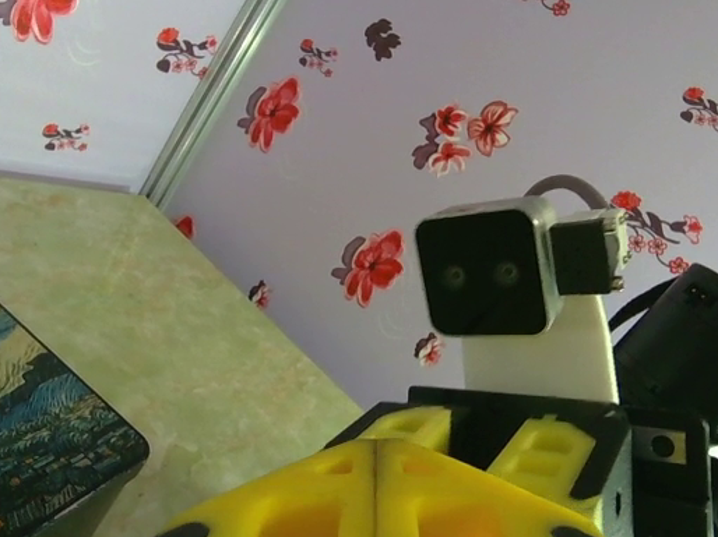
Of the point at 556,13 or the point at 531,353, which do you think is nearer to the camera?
the point at 531,353

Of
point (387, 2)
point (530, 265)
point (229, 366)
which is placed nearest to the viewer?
point (530, 265)

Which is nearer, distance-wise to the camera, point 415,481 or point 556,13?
point 415,481

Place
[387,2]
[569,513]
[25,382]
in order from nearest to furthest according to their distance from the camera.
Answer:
[569,513]
[25,382]
[387,2]

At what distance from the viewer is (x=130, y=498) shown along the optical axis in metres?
0.397

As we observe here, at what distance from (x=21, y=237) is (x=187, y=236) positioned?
320 millimetres

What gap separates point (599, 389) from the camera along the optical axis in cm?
17.1

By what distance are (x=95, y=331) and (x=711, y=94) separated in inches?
27.56

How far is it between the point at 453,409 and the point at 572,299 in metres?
0.050

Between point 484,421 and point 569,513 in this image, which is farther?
point 484,421

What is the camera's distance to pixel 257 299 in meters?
0.842

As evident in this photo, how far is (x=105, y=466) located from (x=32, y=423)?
0.045 m

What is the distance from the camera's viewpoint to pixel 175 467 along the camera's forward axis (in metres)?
0.445

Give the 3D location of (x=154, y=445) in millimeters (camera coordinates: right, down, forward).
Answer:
(-167, 145, 452)

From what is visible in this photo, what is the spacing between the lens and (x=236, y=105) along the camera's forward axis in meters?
0.844

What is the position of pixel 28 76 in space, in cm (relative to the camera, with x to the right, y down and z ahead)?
(-37.6, -22.0, 62.5)

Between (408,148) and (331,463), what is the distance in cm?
69.4

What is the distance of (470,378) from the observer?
19.5 centimetres

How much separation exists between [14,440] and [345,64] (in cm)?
63.9

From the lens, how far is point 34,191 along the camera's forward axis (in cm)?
66.5

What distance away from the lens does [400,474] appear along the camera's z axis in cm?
7.6

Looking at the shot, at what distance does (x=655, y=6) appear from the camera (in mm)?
620

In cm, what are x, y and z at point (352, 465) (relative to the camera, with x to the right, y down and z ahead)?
(-0.1, 2.8, 7.9)
